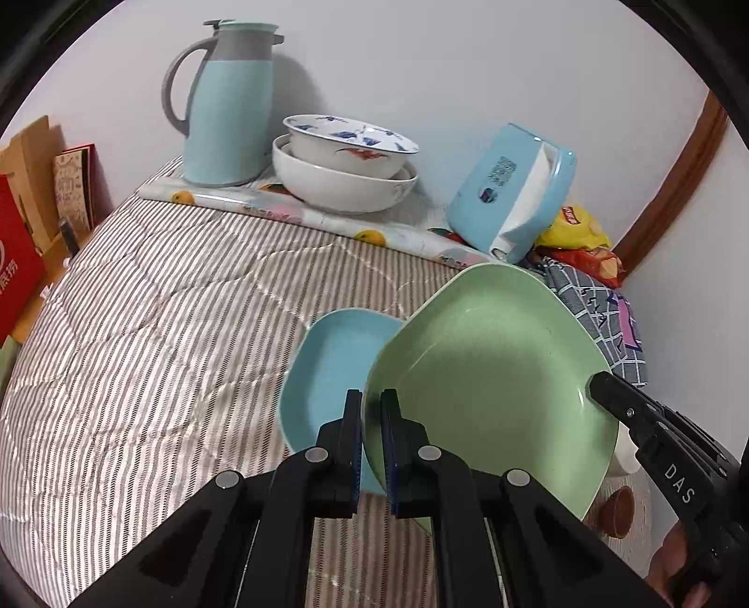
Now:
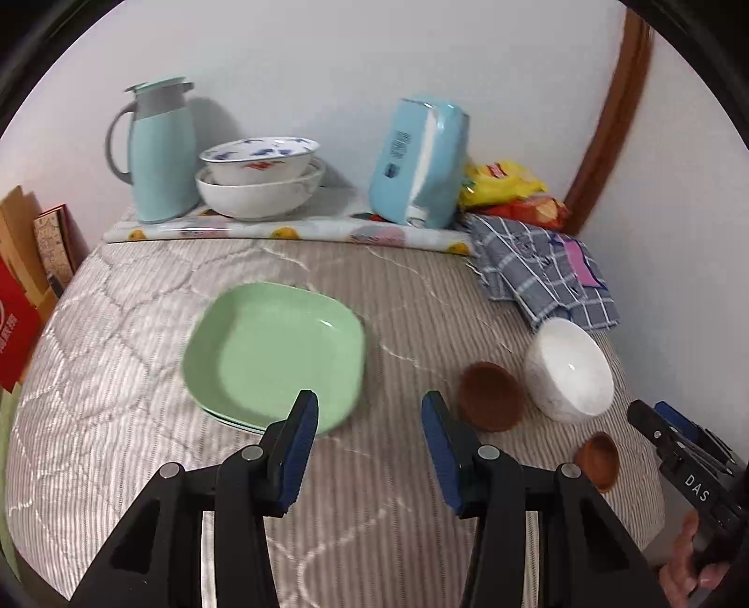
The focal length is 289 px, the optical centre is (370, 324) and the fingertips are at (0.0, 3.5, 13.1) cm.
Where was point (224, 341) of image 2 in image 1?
[314, 367]
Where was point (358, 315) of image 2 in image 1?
[444, 350]
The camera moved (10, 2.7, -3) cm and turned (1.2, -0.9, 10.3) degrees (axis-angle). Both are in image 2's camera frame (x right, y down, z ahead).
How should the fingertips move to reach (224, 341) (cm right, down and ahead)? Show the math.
Match in image 1: (314, 367)
Lens distortion: too large to triangulate
Estimated depth ≈ 23.7 cm
Right of the camera ≈ -13.1 cm
Down from the camera ≈ 1.5 cm
Offset = (right, down, depth) − fingertips = (-13.1, 1.5, 23.7) − (0.0, 3.5, 13.1) = (-13.1, -2.0, 10.6) cm
Would closing now pinch that exact spot? no
